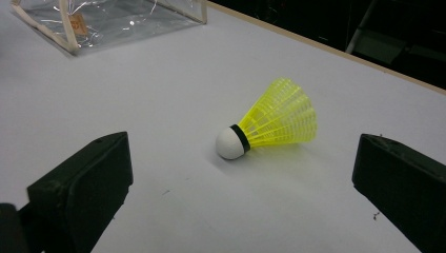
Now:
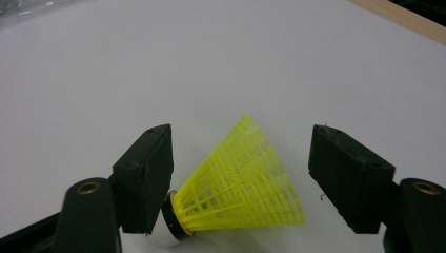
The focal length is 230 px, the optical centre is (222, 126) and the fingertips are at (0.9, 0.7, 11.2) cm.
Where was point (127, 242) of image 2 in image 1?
[199, 158]
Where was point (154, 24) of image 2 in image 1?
[190, 54]
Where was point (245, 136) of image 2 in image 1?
[284, 89]
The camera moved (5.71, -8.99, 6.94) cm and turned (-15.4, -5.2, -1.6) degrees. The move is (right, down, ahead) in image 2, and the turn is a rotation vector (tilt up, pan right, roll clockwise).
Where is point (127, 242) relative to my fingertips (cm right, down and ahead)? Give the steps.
Same point in image 1: (199, 158)
Lens distortion: small
With the camera's turn undone = (199, 158) rotated by (15.4, 5.2, 1.6) degrees = (220, 95)
Parallax in y = 95 - 242 = -147 px
Pixels from centre = 95 - 126 = -31 px
Depth = (focal length * move down - pixels from centre * move ahead) / parallax = (230 * (-8.99) - (-31) * 6.94) / (-147) = (-2067.7 - (-215.14)) / (-147) = -1852.56 / (-147) = 12.6 cm
Right of the camera = (x - centre x) * depth / focal length = (127 - 222) * 12.6 / 230 = -5.2 cm
Down from the camera = (y - centre y) * depth / focal length = (242 - 126) * 12.6 / 230 = 6.4 cm
From the fingertips = (right, down, depth) - fingertips = (-5.2, 6.4, 12.6) - (0.9, 0.7, 11.2) = (-6.1, 5.7, 1.4) cm
Between the fingers? no
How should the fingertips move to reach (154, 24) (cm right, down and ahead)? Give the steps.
Same point in image 1: (190, 54)
Lens distortion: small
With the camera's turn undone = (190, 54) rotated by (15.4, 5.2, 1.6) degrees = (212, -22)
Parallax in x = 212 - 154 = 58 px
Pixels from centre = 212 - 222 = -10 px
Depth = (focal length * move right - pixels from centre * move ahead) / parallax = (230 * 5.71 - (-10) * 6.94) / 58 = (1313.3 - (-69.4)) / 58 = 1382.7 / 58 = 23.8 cm
Right of the camera ≈ -7.2 cm
Down from the camera ≈ -10.6 cm
From the fingertips = (right, down, depth) - fingertips = (-7.2, -10.6, 23.8) - (0.9, 0.7, 11.2) = (-8.1, -11.3, 12.6) cm
Between the fingers? no
